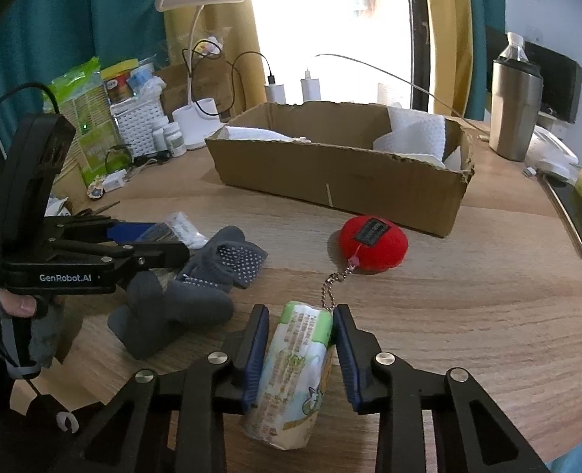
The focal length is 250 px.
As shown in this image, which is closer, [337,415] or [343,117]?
[337,415]

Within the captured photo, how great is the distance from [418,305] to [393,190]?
8.8 centimetres

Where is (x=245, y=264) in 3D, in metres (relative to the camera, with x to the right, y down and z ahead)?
(-0.033, 0.020, 0.178)

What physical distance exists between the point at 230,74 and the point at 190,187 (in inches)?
12.73

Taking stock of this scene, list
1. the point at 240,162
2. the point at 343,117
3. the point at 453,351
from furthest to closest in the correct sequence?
the point at 343,117
the point at 240,162
the point at 453,351

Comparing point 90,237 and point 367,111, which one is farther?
point 367,111

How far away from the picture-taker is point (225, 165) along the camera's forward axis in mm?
265

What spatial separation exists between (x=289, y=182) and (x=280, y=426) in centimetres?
20.3

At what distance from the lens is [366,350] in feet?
0.266

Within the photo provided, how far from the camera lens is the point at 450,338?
0.123 m

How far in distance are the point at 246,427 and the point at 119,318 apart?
115mm

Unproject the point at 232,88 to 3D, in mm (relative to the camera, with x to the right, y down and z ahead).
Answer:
(-134, -333, 482)

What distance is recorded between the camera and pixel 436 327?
0.434 ft

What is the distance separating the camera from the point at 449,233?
0.182m

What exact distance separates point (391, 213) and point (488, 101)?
1.192 metres

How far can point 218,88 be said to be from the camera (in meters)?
0.466

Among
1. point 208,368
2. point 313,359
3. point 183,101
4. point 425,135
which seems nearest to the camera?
point 208,368

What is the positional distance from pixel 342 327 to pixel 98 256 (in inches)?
5.26

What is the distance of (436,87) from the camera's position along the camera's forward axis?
73.2 cm

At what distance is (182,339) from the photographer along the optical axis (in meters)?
0.153

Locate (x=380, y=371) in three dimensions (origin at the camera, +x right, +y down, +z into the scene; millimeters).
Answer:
(29, 44, 69)

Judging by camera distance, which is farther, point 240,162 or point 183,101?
point 183,101

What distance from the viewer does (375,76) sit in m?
1.583
